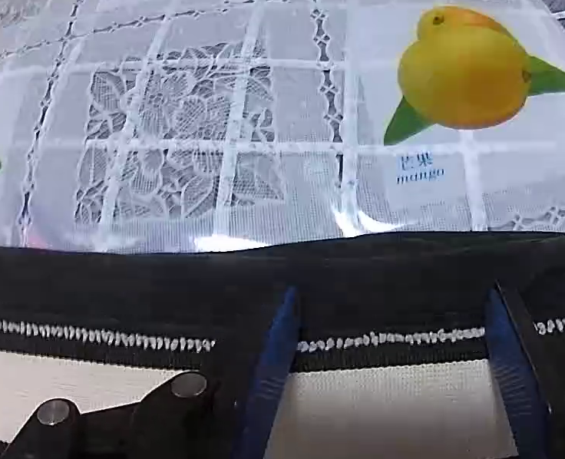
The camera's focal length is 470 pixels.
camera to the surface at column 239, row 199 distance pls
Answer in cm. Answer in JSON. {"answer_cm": 15}
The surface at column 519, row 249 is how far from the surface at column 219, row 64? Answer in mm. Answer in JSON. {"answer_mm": 134}
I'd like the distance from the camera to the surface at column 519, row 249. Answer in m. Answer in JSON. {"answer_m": 0.11}
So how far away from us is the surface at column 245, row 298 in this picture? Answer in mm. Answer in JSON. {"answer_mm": 119}
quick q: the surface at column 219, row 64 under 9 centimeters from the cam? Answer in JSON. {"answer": false}
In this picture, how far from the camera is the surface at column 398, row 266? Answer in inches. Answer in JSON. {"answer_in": 5}
